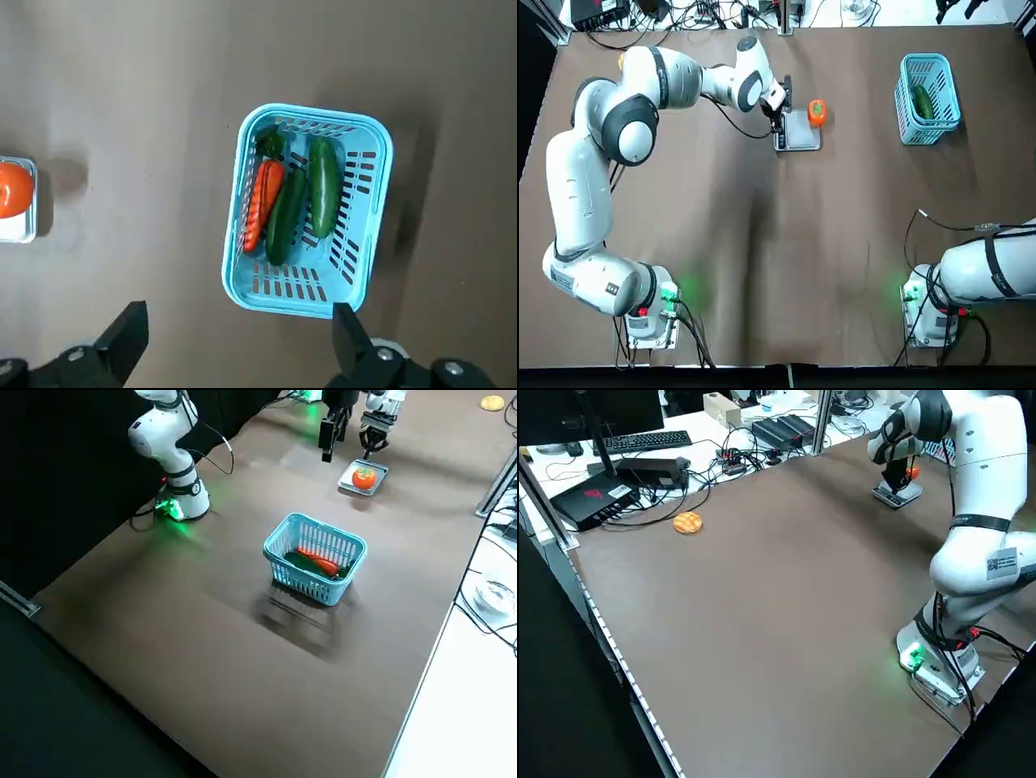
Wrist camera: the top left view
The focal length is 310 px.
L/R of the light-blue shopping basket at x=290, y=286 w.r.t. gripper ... Right
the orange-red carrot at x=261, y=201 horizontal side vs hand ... Right
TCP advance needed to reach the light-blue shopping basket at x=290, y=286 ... 31.8 cm
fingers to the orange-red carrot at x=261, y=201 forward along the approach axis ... 36.7 cm
